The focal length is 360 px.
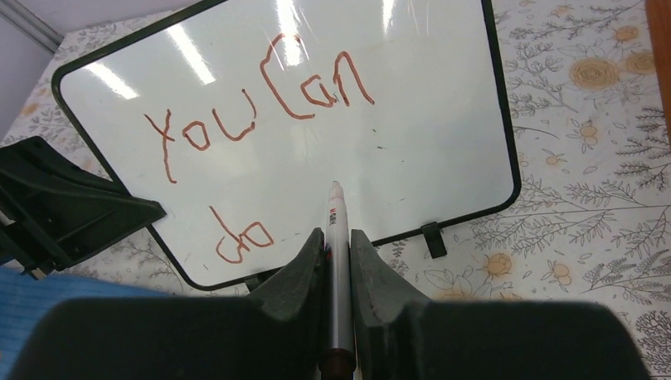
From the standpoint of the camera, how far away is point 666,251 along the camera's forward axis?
0.256 m

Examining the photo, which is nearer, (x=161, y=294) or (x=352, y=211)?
(x=352, y=211)

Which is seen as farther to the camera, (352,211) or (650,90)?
(650,90)

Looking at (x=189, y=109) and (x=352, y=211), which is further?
(x=352, y=211)

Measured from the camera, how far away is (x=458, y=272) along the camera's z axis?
29.5cm

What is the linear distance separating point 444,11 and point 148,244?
1.248 feet

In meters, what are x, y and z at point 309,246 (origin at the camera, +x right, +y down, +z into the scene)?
(-0.009, 0.019, 0.122)

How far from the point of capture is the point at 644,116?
0.991 ft

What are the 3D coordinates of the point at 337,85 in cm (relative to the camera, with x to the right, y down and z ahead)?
(0.1, -7.1, 24.4)

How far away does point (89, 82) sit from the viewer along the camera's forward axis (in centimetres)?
24.9

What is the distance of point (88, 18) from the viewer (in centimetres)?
67.7

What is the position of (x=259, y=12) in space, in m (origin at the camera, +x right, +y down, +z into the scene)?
(-0.048, -0.111, 0.226)

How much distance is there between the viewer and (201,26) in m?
0.230

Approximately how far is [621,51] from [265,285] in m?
0.409

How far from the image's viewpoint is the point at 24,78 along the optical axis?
68.3 cm

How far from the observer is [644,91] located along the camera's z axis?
1.021ft

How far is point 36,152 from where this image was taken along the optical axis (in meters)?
0.287

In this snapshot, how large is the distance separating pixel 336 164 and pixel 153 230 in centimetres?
16.9

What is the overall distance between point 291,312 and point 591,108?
363 millimetres

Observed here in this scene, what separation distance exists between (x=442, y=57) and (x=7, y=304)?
53.9 cm

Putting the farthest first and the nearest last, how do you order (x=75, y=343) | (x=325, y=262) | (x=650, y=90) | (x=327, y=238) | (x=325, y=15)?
(x=650, y=90), (x=325, y=15), (x=327, y=238), (x=325, y=262), (x=75, y=343)

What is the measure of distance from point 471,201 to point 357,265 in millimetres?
205

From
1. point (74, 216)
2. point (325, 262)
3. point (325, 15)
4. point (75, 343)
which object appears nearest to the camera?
point (75, 343)
